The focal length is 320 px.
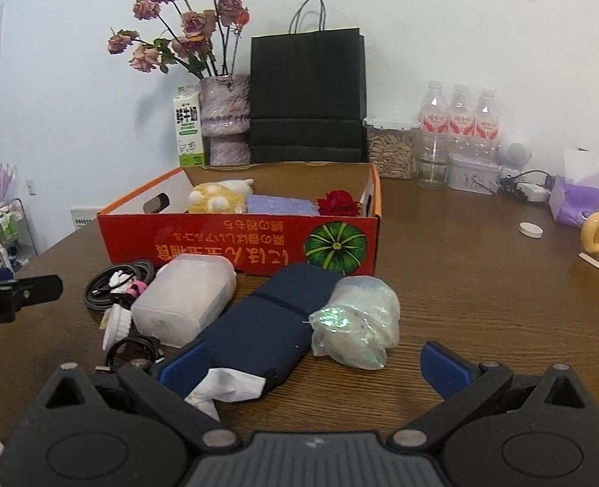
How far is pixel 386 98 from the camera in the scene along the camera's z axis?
2.277 ft

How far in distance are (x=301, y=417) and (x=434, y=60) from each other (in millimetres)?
754

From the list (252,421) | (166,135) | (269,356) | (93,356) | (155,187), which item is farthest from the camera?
(166,135)

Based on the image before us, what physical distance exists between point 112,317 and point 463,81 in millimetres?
787

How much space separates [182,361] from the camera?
0.104m

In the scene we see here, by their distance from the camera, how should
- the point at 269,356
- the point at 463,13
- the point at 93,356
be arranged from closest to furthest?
the point at 269,356, the point at 93,356, the point at 463,13

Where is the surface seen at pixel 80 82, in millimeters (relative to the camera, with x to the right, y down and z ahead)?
(-837, -624, 911)

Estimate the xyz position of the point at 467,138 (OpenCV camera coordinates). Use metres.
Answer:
(0.367, -0.239, 0.622)

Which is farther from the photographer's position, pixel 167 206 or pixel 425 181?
pixel 425 181

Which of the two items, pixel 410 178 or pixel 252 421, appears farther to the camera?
pixel 410 178

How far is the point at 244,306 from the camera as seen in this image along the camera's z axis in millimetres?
248

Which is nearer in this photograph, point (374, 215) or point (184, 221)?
point (374, 215)

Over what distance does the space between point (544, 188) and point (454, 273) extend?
49.4 cm

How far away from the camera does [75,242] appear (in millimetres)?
461

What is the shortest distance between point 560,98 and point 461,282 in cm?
65.2

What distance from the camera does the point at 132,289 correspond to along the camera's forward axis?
286mm

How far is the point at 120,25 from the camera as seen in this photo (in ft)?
2.546

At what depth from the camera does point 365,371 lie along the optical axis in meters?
0.216

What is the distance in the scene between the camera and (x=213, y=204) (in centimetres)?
41.7

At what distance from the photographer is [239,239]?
0.316 meters

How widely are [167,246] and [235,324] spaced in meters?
0.157

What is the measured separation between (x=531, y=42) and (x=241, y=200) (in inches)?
29.68

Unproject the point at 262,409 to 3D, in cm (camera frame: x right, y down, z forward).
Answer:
(-2.5, 10.7, 19.1)
